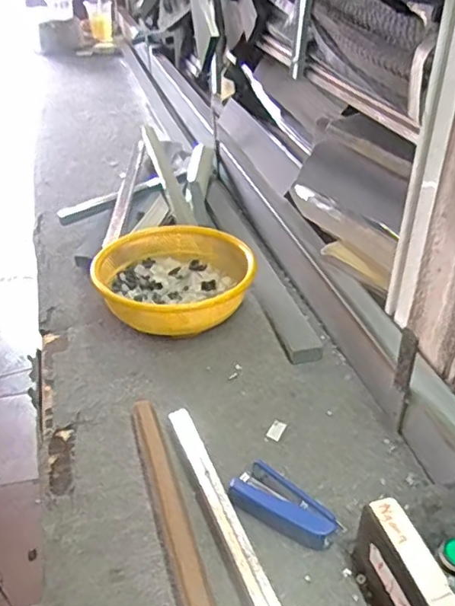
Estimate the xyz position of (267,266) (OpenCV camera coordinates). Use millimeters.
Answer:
(64, -58, 968)

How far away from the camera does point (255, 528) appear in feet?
1.871

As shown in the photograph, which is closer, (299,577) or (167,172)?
(299,577)

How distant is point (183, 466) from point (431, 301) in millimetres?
324

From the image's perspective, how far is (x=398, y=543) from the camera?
47.6 cm

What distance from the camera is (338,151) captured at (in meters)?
0.829

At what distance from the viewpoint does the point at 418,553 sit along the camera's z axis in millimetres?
467

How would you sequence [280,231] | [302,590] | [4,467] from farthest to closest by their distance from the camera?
[4,467], [280,231], [302,590]

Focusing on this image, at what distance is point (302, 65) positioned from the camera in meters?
1.002

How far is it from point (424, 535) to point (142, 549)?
0.852 feet

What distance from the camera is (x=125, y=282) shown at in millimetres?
896

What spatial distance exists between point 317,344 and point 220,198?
1.462ft

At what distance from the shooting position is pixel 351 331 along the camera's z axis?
815 mm

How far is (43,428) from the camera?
2.234 feet

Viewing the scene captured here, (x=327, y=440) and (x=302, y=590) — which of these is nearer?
(x=302, y=590)

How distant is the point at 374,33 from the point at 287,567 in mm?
604

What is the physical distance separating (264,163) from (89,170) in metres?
0.430

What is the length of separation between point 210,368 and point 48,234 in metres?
0.483

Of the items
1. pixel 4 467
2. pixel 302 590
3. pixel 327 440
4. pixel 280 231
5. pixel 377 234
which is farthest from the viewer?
pixel 4 467

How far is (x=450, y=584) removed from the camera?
445 millimetres

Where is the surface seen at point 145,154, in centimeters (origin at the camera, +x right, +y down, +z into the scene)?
(-17.7, -31.8, 127.6)

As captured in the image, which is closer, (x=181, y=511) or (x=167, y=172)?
(x=181, y=511)

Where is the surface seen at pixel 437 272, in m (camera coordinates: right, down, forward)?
(0.219, -0.032, 0.629)
